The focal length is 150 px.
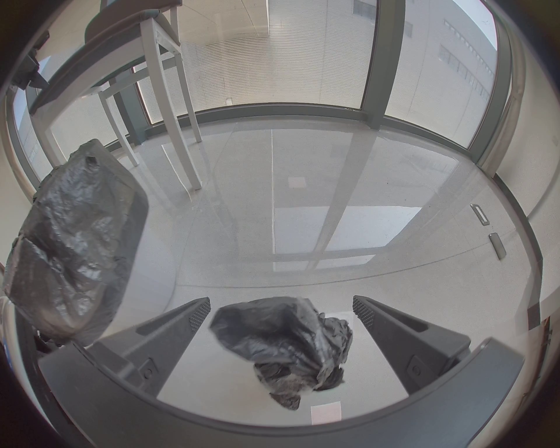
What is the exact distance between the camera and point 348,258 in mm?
267

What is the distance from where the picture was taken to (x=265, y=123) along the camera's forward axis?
27.63 inches

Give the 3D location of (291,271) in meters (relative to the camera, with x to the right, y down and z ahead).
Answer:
(0.020, 0.084, 0.256)

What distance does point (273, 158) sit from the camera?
47.7cm

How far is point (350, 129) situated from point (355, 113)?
7.20 inches

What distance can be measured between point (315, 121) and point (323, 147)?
33.5cm

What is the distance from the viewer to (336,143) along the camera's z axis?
0.563m

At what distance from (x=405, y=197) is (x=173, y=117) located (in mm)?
632

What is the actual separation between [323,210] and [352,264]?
138 millimetres

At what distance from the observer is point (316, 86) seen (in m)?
0.676

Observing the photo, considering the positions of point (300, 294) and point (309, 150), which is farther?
point (309, 150)

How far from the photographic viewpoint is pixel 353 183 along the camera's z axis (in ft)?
1.312

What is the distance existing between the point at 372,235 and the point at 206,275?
0.346m

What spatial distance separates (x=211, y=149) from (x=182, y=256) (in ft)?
1.506

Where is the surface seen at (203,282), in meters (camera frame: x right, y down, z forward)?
(-0.137, 0.104, 0.241)

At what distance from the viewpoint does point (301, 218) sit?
32.6 cm

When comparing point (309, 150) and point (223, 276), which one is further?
point (309, 150)

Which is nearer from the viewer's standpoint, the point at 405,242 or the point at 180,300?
the point at 180,300

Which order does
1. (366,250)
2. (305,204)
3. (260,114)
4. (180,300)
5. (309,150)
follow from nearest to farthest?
(180,300) < (366,250) < (305,204) < (309,150) < (260,114)

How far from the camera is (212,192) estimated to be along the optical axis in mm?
384

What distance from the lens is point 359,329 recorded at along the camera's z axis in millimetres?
193

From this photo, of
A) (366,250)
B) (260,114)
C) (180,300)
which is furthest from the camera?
(260,114)

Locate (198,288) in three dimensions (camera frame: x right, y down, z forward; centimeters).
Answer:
(-14.3, 11.4, 23.5)
